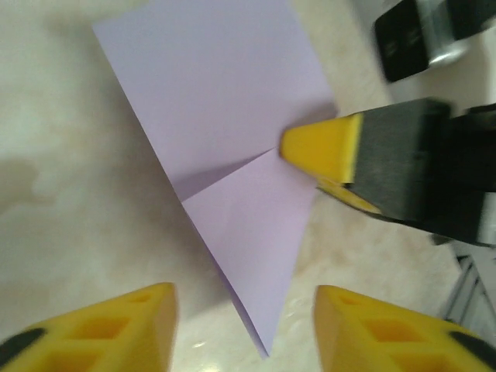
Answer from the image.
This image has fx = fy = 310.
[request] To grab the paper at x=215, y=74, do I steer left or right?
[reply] left
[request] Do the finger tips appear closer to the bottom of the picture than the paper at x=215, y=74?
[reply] yes
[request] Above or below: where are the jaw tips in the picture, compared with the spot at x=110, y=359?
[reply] above
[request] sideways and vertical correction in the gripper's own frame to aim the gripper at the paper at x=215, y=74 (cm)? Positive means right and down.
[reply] -1.5, -5.7
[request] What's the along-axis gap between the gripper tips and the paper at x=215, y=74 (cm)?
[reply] 9.3
